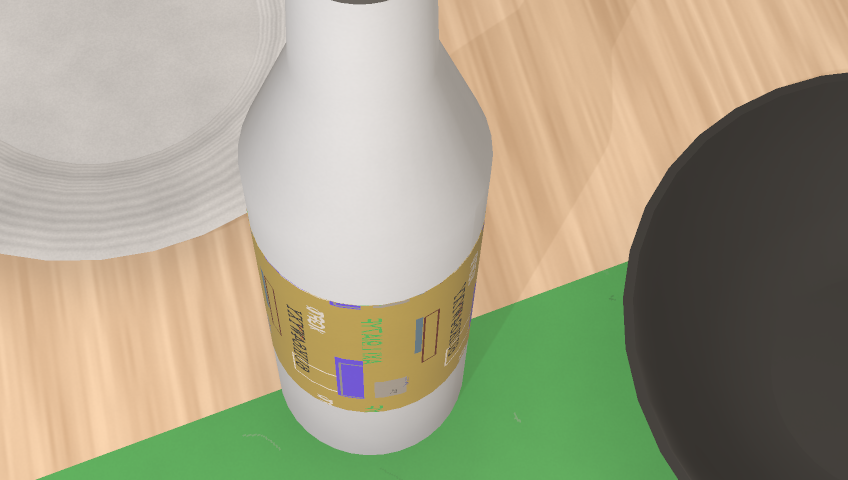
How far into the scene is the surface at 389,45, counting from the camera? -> 0.258m
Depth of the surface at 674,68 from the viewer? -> 0.499m
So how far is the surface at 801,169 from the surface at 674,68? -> 0.068m
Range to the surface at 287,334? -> 0.365m
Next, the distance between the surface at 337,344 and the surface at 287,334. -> 0.021m
